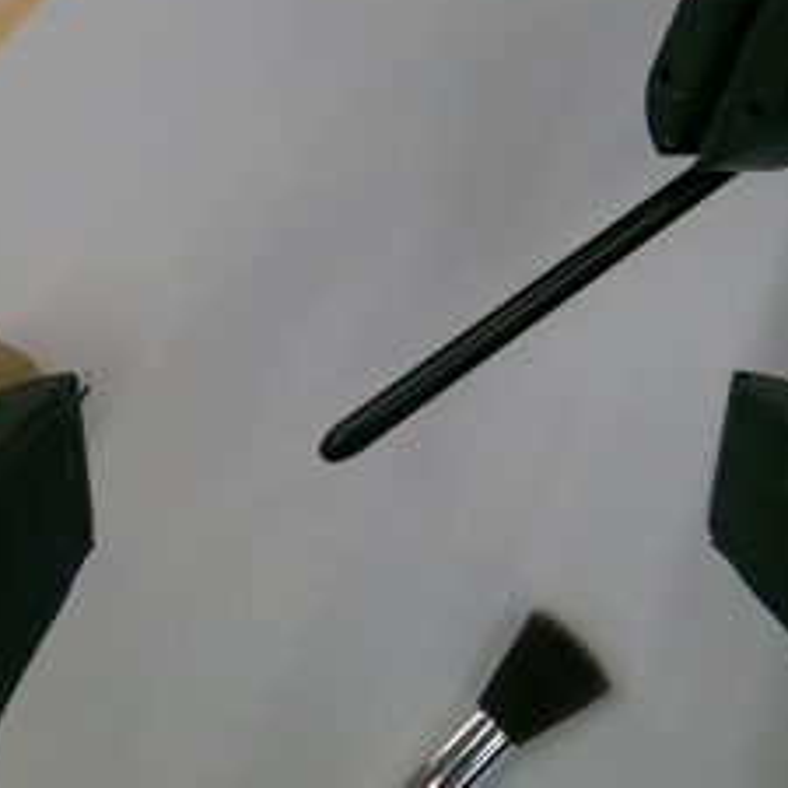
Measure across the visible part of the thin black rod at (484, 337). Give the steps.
True size ≈ 7.7 cm
Edge pixels: (323, 456), (710, 172)
Apparent size = √((710 - 323)² + (456 - 172)²) = 480 px
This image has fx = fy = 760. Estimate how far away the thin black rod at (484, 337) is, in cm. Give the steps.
Depth = focal length · true size / apparent size = 760 · 7.7 / 480 = 12.2 cm
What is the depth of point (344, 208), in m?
0.28
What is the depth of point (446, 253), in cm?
26.1
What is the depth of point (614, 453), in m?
0.21
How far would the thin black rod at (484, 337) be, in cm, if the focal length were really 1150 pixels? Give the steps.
Depth = focal length · true size / apparent size = 1150 · 7.7 / 480 = 18.4 cm
